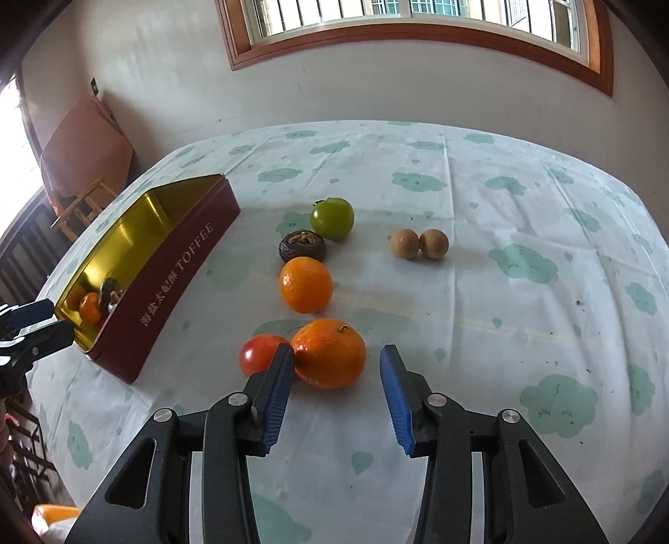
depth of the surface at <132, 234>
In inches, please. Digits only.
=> 10.9
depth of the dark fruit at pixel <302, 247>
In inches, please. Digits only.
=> 7.5
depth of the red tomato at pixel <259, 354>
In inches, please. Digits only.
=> 5.1
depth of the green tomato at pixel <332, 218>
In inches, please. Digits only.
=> 7.9
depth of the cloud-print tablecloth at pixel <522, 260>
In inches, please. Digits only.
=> 6.9
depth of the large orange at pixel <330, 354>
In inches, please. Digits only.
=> 4.7
